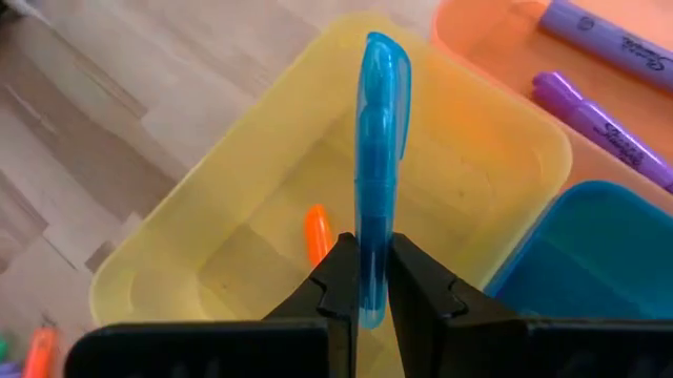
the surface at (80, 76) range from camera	26.0 centimeters
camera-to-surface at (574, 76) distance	21.2 centimeters
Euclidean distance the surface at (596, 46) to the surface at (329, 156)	17.5 centimeters
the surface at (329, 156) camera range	21.7 centimeters
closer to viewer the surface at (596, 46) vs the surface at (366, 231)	the surface at (366, 231)
